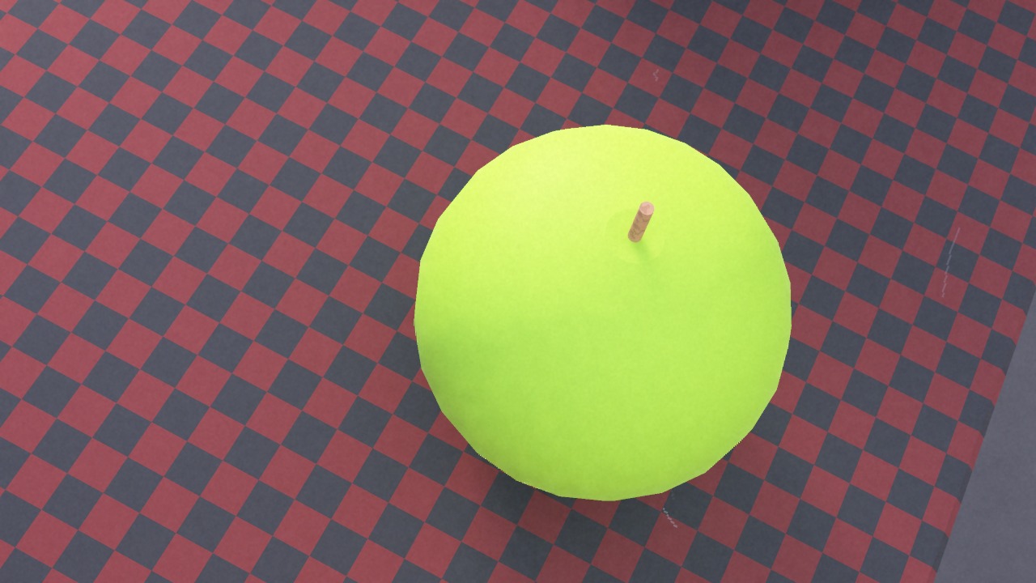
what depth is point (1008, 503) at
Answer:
Its depth is about 106.4 cm.
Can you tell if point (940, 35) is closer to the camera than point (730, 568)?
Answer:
No
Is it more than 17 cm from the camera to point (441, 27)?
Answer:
Yes
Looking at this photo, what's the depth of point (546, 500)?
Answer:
It's about 25.9 cm away.
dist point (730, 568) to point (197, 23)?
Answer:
Around 17.8 cm.
